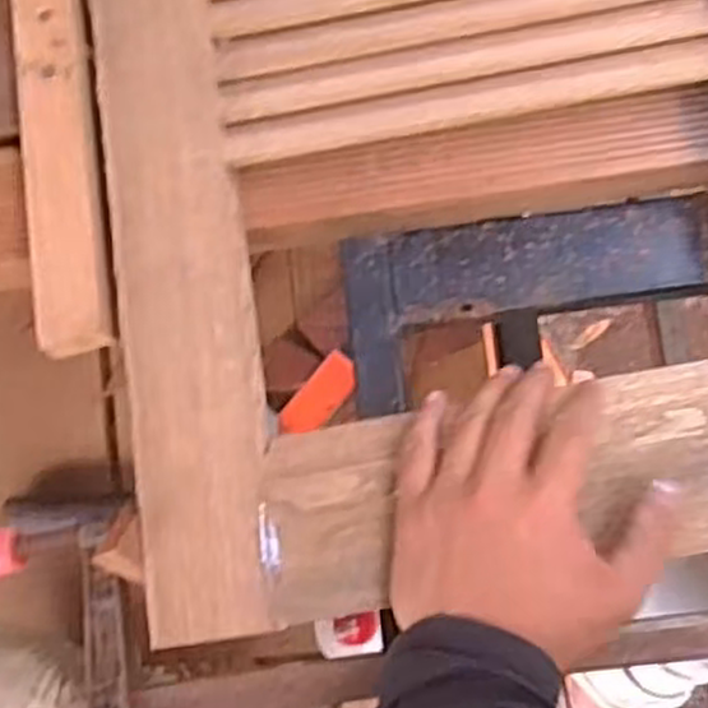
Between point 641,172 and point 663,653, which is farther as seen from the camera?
point 641,172

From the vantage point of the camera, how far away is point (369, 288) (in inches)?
22.46

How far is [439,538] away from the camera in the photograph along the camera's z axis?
419 millimetres

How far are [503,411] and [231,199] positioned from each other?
0.609 feet

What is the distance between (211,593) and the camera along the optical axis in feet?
1.546

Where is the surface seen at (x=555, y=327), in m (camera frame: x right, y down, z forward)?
(0.357, -0.048, 1.641)

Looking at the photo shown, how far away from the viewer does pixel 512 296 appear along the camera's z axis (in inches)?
22.00

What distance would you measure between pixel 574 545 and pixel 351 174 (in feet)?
0.810

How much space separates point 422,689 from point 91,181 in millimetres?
313

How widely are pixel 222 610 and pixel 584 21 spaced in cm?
35.6

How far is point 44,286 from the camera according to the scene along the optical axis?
0.521 meters

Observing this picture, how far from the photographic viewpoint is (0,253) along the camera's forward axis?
0.582 meters

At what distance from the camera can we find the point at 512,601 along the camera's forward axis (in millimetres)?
405

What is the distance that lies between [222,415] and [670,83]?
0.957 feet

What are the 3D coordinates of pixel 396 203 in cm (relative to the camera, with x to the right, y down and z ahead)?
(2.6, -8.5, 53.6)

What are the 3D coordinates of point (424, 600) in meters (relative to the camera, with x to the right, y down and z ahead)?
(0.033, 0.109, 0.425)

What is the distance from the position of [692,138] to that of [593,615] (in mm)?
269

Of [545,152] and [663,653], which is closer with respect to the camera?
[663,653]

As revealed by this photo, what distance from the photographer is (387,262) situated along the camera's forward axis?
22.51 inches

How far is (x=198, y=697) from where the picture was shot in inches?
19.36
